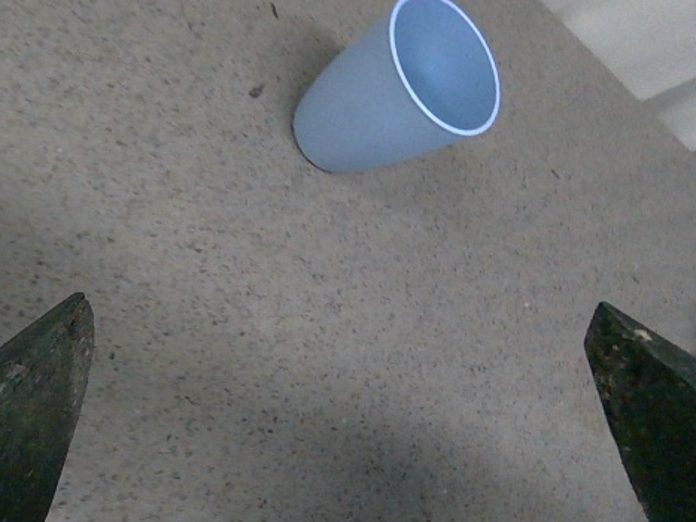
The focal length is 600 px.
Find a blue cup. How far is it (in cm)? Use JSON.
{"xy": [364, 108], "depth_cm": 29.8}
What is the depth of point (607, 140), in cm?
58.1
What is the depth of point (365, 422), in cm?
33.5
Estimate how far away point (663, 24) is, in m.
0.57
